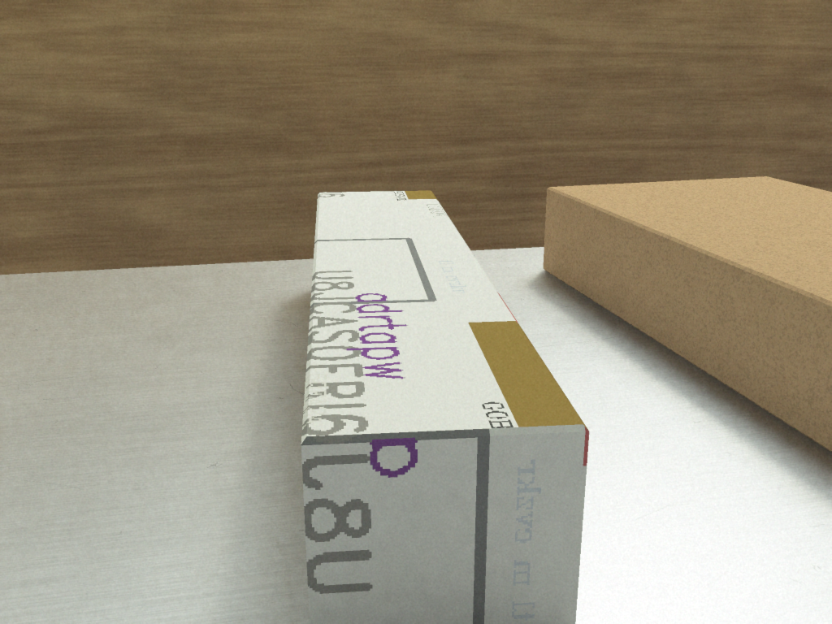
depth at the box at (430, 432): 12 cm
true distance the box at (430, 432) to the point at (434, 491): 1 cm
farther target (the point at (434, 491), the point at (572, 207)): The point at (572, 207)
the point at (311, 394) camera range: 14 cm
